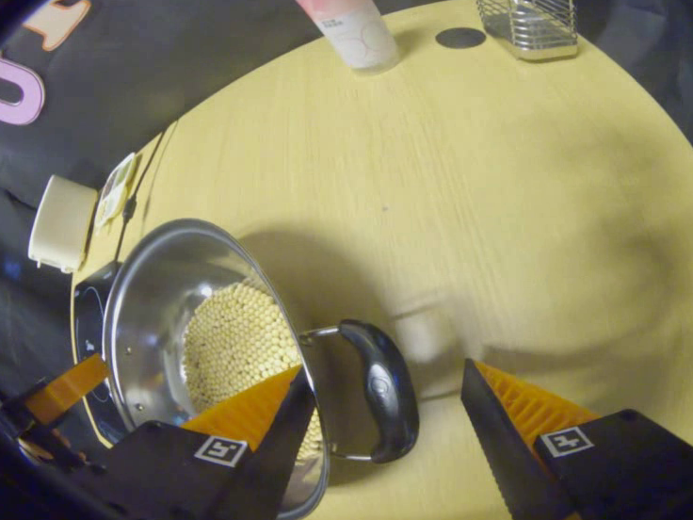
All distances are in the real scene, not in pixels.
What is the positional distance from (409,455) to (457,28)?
46.2cm

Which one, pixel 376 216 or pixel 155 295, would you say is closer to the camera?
pixel 376 216

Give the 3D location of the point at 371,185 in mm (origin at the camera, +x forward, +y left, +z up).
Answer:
(226, -19, 65)

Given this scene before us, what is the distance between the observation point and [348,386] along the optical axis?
7.52 inches

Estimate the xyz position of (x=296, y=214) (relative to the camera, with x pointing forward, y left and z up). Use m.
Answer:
(0.253, 0.043, 0.044)

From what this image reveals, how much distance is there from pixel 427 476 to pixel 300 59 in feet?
1.737

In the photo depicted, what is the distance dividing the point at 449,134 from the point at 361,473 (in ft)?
0.990

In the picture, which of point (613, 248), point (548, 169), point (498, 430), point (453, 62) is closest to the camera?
point (498, 430)

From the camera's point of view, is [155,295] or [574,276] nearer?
[574,276]

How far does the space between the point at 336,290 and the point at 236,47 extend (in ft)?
1.407

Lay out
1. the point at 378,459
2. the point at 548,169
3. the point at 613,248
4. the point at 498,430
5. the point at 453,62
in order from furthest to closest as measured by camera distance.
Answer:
the point at 453,62
the point at 548,169
the point at 613,248
the point at 378,459
the point at 498,430

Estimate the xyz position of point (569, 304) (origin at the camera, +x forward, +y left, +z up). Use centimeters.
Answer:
(14.4, -13.2, -3.2)

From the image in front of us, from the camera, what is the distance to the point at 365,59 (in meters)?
0.238

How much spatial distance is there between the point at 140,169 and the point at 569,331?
684 mm

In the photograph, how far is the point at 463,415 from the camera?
6.15 inches

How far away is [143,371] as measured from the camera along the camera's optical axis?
25.5 centimetres

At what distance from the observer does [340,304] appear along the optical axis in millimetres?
214

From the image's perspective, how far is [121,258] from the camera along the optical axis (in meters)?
0.412

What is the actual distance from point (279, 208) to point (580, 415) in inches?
10.55

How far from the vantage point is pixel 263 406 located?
0.109m

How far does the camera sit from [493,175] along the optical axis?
184mm

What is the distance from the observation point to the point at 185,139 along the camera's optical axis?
408 mm

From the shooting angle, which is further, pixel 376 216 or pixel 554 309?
pixel 376 216
